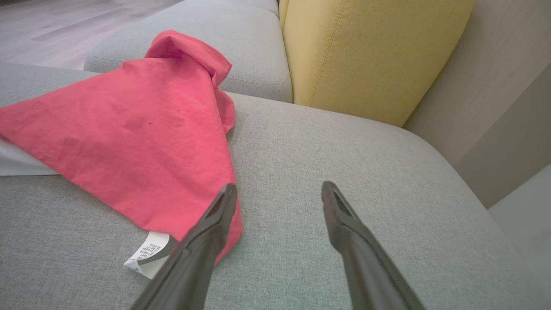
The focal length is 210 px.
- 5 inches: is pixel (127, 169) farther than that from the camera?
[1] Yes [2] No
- 1
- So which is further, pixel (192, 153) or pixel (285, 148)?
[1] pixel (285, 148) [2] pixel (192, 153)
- 1
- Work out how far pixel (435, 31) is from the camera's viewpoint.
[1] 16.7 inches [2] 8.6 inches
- 1
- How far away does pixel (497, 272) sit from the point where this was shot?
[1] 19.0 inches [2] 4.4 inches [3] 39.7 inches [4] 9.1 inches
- 4
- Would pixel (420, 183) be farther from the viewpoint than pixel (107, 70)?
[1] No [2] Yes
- 1
